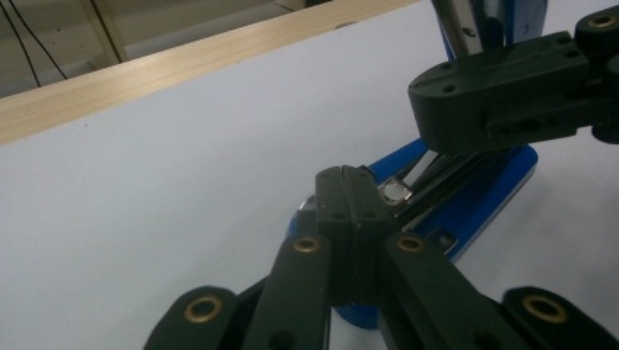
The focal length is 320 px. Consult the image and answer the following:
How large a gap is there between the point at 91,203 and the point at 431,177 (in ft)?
0.511

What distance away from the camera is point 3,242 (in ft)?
0.446

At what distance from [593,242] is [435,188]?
81 millimetres

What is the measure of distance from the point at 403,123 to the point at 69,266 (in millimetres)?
184

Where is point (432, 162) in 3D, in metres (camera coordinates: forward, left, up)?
(0.130, -0.050, 0.005)

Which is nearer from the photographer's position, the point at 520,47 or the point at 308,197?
the point at 520,47

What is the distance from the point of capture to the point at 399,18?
303mm

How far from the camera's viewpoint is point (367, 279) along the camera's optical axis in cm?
7.8

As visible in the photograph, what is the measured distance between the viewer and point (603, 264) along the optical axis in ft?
0.436

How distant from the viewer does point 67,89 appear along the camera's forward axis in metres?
0.254

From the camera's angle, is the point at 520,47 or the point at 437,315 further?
the point at 520,47

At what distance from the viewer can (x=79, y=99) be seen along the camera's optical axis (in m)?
0.244

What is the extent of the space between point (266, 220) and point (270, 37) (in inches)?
9.45

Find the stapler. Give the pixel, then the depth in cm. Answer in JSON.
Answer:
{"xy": [467, 197], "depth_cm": 13.8}

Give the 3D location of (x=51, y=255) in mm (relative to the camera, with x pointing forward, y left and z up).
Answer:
(132, 109, -34)

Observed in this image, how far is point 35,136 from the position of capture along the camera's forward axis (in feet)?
0.599

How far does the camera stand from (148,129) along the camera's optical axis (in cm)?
18.8

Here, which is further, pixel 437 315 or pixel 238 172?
pixel 238 172
